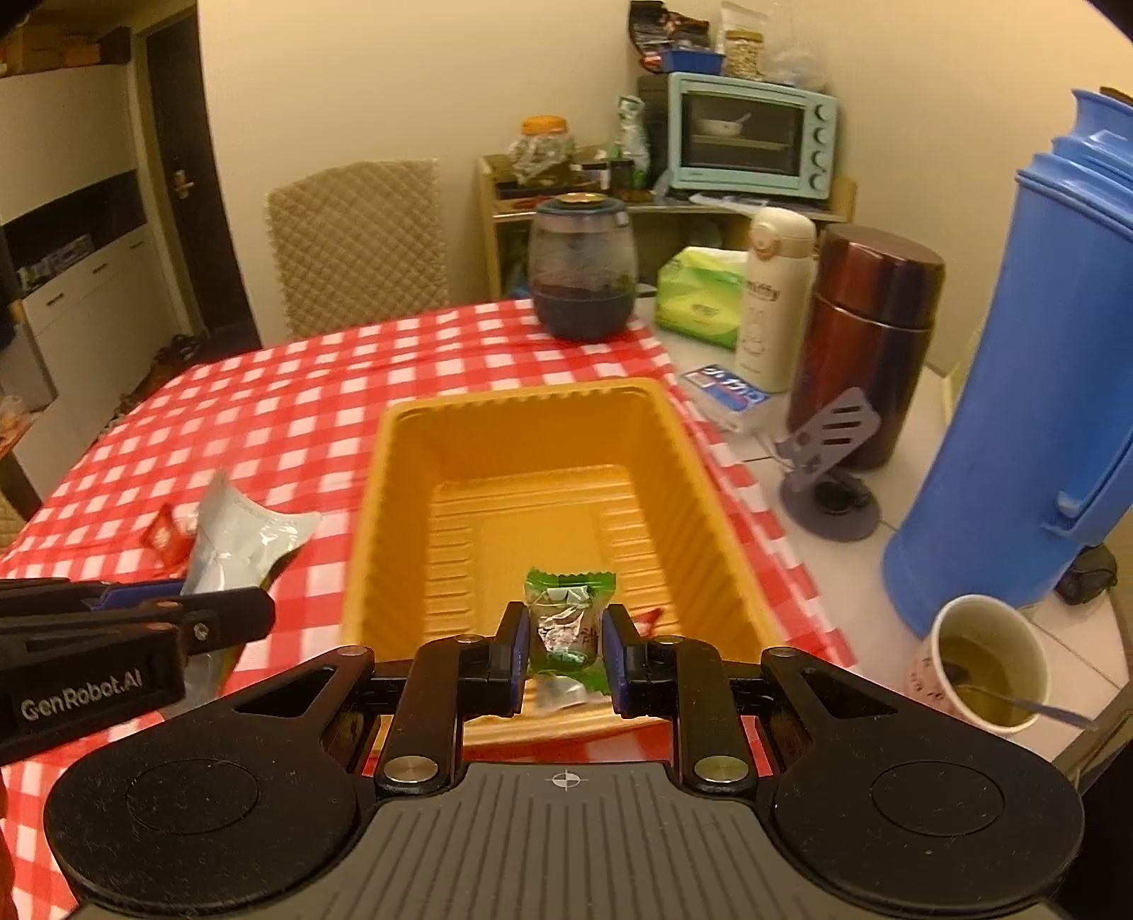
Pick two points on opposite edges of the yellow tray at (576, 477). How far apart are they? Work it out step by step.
Real span ≈ 21.7 cm
Opposite edges: (359, 519), (727, 519)
Span in pixels = 727 − 359 = 368 px
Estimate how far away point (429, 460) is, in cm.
40.5
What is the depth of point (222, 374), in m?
0.62
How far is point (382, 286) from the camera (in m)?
1.16
